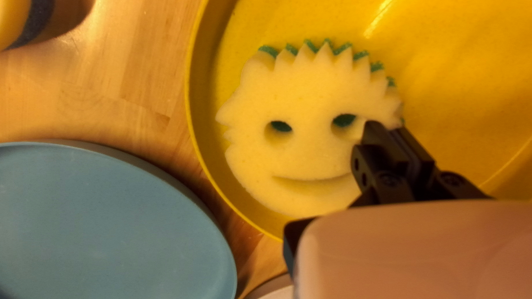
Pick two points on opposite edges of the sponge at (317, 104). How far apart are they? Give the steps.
Physical span ~ 10.0 cm
Edge pixels: (258, 201), (352, 47)
Span in the image = sqrt((352 - 258)**2 + (201 - 47)**2) = 180 px
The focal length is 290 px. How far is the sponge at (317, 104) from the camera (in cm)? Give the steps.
Distance = focal length * physical span / span in the image = 290 * 10.0 / 180 = 16.1 cm
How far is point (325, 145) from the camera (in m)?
0.157
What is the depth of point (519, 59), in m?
0.179
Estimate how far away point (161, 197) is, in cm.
23.1
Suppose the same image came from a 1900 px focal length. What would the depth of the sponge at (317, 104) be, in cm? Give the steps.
Distance = focal length * physical span / span in the image = 1900 * 10.0 / 180 = 105.6 cm
